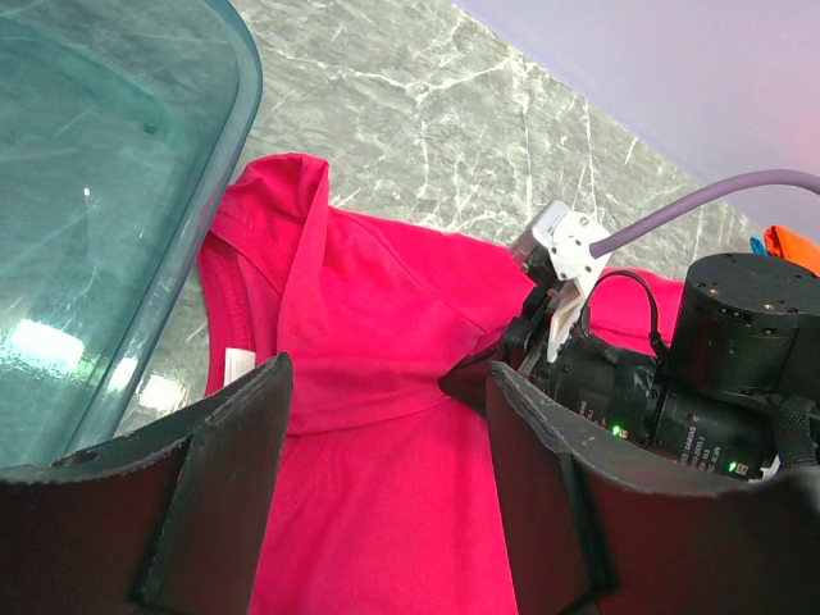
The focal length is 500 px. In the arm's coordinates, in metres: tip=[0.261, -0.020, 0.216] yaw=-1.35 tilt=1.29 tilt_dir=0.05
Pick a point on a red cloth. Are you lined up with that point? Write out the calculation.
Red cloth: pixel (386, 522)
Spot straight below the gripper: (239, 436)
Error right in the image ≈ 0.105 m
Error up in the image ≈ -0.051 m
Image right, in the arm's axes = (cos(yaw), sin(yaw)) = (cos(-1.35), sin(-1.35)) = (0.219, -0.976)
Image up, in the arm's axes = (-sin(yaw), cos(yaw)) = (0.976, 0.219)
Move = error right × image right + error up × image up = 0.105 × (0.219, -0.976) + (-0.051) × (0.976, 0.219) = (-0.027, -0.114) m
New position = tip + move = (0.261, -0.020) + (-0.027, -0.114) = (0.234, -0.134) m
Distance to move = √((-0.027)² + (-0.114)²) = 0.117 m
Lined up (within 0.02 m)? 0.117 ≥ 0.02, so no
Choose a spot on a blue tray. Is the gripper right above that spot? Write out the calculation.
Blue tray: pixel (130, 99)
Spot straight below the gripper: (239, 436)
Error right in the image ≈ -0.104 m
Error up in the image ≈ 0.220 m
Image right, in the arm's axes = (cos(yaw), sin(yaw)) = (cos(-1.35), sin(-1.35)) = (0.219, -0.976)
Image up, in the arm's axes = (-sin(yaw), cos(yaw)) = (0.976, 0.219)
Move = error right × image right + error up × image up = -0.104 × (0.219, -0.976) + 0.220 × (0.976, 0.219) = (0.192, 0.150) m
New position = tip + move = (0.261, -0.020) + (0.192, 0.150) = (0.453, 0.130) m
Distance to move = √(0.192² + 0.150²) = 0.244 m
Lined up (within 0.02 m)? 0.244 ≥ 0.02, so no
